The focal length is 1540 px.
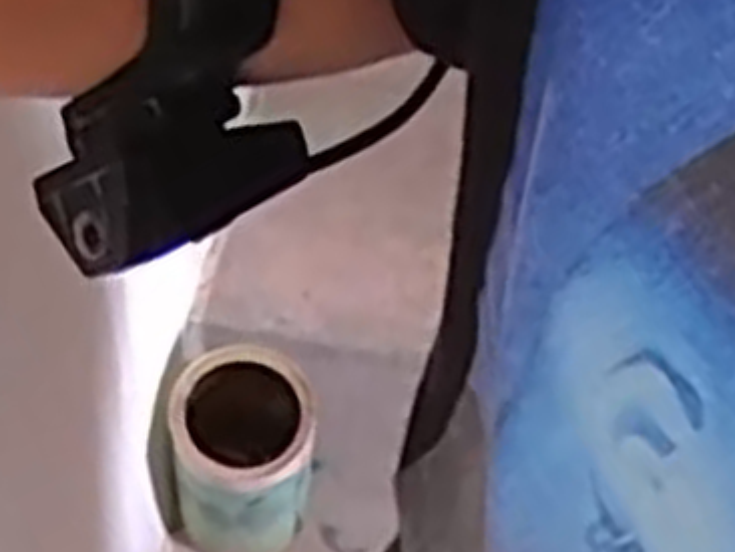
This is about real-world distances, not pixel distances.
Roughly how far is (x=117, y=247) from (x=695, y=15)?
0.17 meters

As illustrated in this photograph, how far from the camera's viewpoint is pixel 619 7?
246 mm

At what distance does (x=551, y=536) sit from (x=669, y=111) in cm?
9.4

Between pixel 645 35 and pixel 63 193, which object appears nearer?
pixel 645 35

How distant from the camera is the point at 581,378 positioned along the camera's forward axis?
10.78 inches

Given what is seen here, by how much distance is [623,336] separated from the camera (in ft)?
0.86

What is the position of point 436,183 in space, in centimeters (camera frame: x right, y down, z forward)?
(5.3, -7.1, 119.7)

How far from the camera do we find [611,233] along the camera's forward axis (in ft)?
0.84

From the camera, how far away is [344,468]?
128.5cm

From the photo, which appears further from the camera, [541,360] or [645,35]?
[541,360]

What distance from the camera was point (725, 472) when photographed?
252 mm

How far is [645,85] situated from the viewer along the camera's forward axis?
24.7 centimetres

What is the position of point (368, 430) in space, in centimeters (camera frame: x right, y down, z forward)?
(0.1, 12.9, 128.9)

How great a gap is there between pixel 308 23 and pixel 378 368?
2.758 feet

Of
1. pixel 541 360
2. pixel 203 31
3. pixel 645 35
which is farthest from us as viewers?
pixel 203 31

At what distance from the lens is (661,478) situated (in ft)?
0.87

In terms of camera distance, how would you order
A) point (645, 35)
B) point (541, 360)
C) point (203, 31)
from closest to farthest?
1. point (645, 35)
2. point (541, 360)
3. point (203, 31)

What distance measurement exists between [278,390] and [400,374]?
0.10 meters

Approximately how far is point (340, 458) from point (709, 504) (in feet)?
3.41

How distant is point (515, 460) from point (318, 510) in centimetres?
100.2

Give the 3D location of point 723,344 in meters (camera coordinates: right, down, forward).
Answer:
(0.056, 0.011, 0.247)

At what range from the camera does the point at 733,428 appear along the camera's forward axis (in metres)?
0.25

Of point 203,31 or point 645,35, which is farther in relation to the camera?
point 203,31
